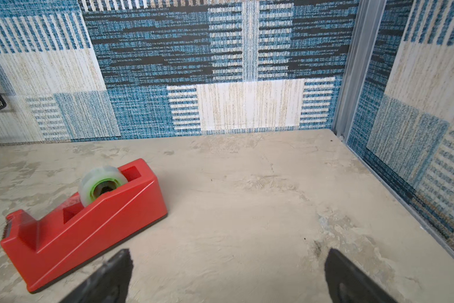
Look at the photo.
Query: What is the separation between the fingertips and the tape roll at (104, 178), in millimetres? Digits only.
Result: 198
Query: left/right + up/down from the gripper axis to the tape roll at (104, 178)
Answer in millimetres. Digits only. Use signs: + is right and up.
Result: [-146, -41]
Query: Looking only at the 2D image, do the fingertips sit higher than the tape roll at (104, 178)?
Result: no
